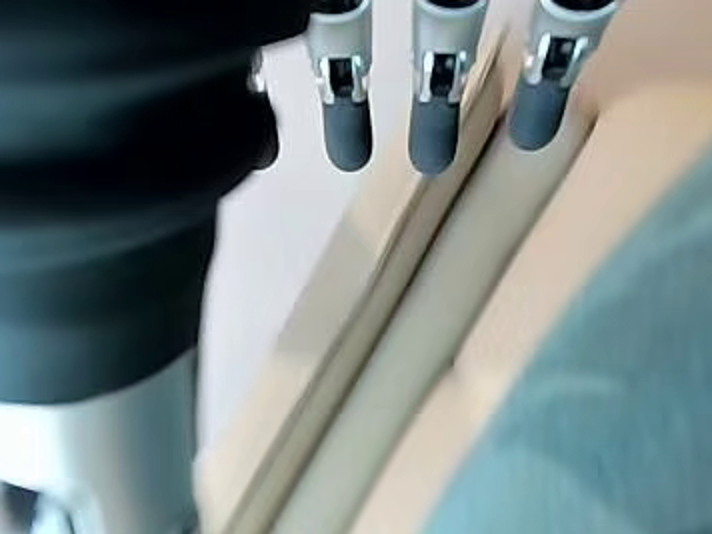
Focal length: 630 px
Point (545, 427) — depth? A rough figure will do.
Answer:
14cm
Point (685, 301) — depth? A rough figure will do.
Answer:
13cm
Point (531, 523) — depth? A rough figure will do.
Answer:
13cm
